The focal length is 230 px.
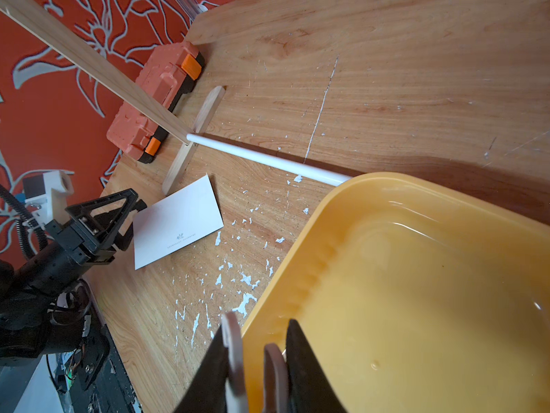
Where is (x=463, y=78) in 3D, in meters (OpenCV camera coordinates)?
(0.182, -0.116, 0.234)

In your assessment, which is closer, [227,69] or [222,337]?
[222,337]

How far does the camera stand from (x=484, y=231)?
15.7 cm

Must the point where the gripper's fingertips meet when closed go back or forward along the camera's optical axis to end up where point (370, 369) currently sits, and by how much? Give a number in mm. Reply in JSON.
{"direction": "forward", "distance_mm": 99}

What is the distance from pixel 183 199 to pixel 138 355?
228 mm

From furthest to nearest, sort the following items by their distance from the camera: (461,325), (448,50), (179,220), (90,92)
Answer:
(90,92), (179,220), (448,50), (461,325)

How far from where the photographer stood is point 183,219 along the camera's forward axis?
0.366m

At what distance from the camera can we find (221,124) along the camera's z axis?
1.366 ft

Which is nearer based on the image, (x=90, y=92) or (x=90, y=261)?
(x=90, y=261)

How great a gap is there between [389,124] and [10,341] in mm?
575

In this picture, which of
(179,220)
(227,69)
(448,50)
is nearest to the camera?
(448,50)

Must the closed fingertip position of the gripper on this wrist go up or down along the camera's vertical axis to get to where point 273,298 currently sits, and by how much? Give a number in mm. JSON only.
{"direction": "down", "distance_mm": 24}

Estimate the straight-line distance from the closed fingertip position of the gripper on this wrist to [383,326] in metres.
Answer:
0.147

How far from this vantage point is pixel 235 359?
0.250ft

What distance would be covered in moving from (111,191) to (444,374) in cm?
69.6

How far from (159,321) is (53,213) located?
19.7cm

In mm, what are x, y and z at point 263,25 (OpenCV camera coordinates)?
(-25, -336, 451)

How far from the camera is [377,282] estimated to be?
21.2cm

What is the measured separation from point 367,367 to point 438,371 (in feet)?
0.157

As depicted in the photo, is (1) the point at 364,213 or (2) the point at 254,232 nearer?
(1) the point at 364,213

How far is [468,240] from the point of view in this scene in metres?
0.180

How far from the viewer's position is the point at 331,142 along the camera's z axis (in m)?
0.286

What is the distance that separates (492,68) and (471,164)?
3.64 inches

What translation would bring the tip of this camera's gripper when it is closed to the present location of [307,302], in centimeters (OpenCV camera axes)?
(3.7, 3.8, 13.5)

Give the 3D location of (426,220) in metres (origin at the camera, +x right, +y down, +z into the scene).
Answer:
(0.121, 0.010, 0.195)

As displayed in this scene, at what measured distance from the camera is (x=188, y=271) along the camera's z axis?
34.0 centimetres

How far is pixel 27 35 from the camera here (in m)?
0.458
